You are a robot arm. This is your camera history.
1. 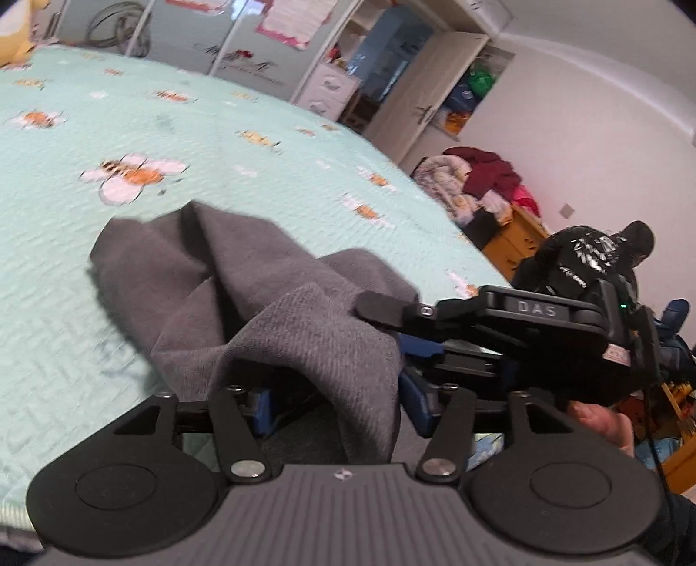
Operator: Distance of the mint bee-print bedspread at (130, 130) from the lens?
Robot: 0.47 m
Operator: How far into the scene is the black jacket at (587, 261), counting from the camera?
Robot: 0.96 m
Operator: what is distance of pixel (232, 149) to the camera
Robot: 0.63 m
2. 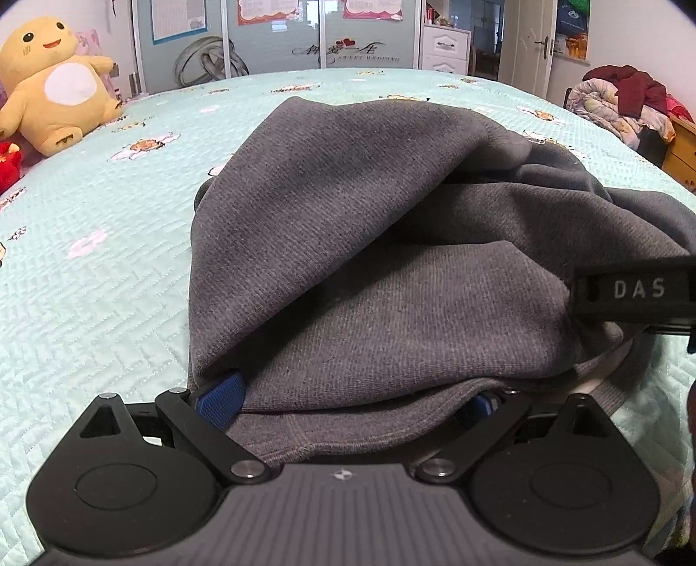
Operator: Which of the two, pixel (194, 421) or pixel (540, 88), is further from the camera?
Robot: pixel (540, 88)
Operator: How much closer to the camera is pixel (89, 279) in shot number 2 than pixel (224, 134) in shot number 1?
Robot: 0.47 m
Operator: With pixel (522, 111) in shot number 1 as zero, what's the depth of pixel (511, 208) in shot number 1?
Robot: -0.43 m
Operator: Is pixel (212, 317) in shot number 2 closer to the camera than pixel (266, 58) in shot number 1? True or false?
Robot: true
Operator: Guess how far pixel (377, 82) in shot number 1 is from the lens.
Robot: 4.37 m
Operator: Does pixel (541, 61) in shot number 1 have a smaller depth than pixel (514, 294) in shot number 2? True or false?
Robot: false
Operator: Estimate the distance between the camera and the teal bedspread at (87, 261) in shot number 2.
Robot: 0.23 m
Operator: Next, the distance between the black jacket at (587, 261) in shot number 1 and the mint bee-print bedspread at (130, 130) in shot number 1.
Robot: 1.42 m
